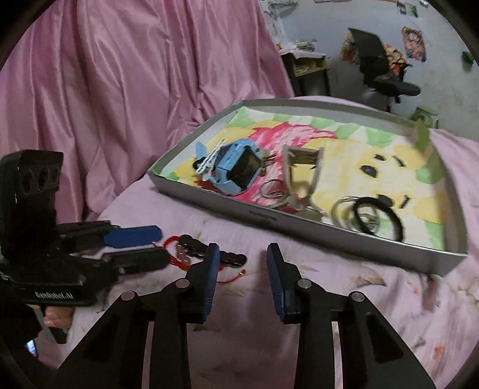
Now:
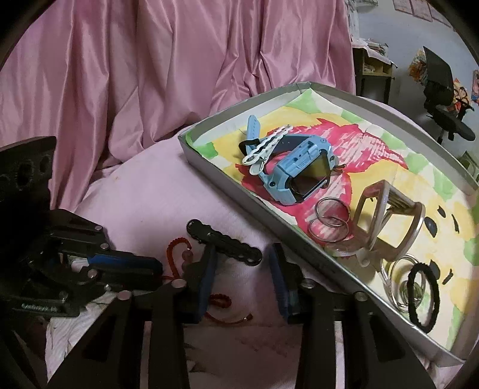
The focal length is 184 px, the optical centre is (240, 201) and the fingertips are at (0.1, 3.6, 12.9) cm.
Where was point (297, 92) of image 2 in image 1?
[233, 112]
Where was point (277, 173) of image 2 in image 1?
[219, 172]
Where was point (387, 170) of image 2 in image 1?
[317, 145]
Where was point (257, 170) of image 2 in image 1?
[207, 177]
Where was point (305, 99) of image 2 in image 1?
[241, 116]
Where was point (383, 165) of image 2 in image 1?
[313, 143]
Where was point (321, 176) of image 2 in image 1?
[254, 165]
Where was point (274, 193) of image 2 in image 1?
[222, 187]
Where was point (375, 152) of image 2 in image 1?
[304, 136]
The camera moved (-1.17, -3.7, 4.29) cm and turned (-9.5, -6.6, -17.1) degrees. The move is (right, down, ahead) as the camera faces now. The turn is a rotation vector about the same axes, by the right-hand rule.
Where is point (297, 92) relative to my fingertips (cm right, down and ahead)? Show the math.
In image 1: (233, 112)
Lens distortion: too large to triangulate
Depth by eye ≈ 24.9 cm
Right of the camera ≈ 9.3 cm
Down from the camera ≈ -17.8 cm
Offset = (right, down, depth) − fingertips = (9.3, -17.8, 24.9) − (0.1, 3.6, 12.9) = (9.2, -21.4, 12.0) cm
Between the fingers? no
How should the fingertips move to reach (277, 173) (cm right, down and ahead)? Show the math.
In image 1: (219, 172)
Lens distortion: small
Without the rotation = (219, 172) rotated by (9.5, 6.6, 17.1) degrees = (254, 138)
Disparity in y = 138 − 173 = -35 px
Pixels from centre = 138 − 201 = -63 px
Depth = (focal length × move down − pixels from centre × move ahead) / disparity = (184 × (-3.7) − (-63) × 4.29) / (-35) = (-680.8 − (-270.27)) / (-35) = -410.53 / (-35) = 11.7 cm
Right of the camera = (x − centre x) × depth / focal length = (277 − 240) × 11.7 / 184 = 2.4 cm
Down from the camera = (y − centre y) × depth / focal length = (173 − 201) × 11.7 / 184 = -1.8 cm
Offset = (right, down, depth) − fingertips = (2.4, -1.8, 11.7) − (0.1, 3.6, 12.9) = (2.3, -5.4, -1.2) cm
Between the fingers? no
